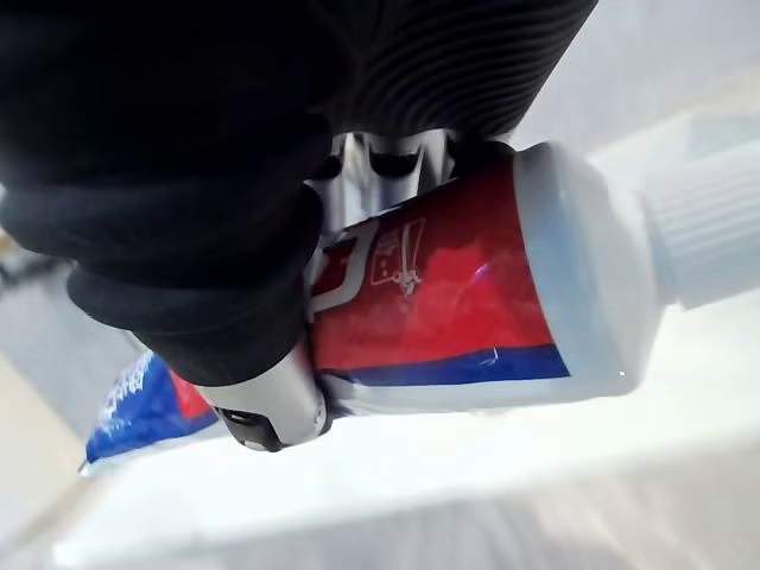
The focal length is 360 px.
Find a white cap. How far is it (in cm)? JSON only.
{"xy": [703, 207], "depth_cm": 6.1}
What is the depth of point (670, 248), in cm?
6.4
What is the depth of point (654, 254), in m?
0.065
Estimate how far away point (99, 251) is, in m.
0.044
